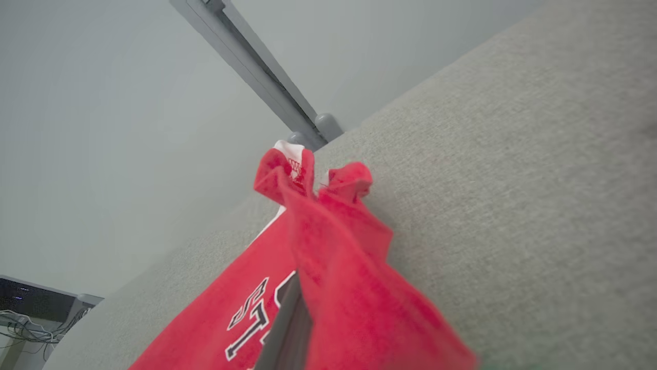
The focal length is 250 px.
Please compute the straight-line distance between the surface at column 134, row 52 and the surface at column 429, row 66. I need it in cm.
The distance is about 51.4 centimeters.
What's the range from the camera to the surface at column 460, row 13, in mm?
Approximately 423 millimeters.
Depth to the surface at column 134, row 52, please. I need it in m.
Roughly 0.392 meters from the viewpoint.
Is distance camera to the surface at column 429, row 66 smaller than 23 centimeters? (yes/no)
No.
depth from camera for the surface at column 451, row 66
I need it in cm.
Roughly 20.2 centimeters from the viewpoint.
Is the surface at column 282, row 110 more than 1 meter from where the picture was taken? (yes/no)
No.
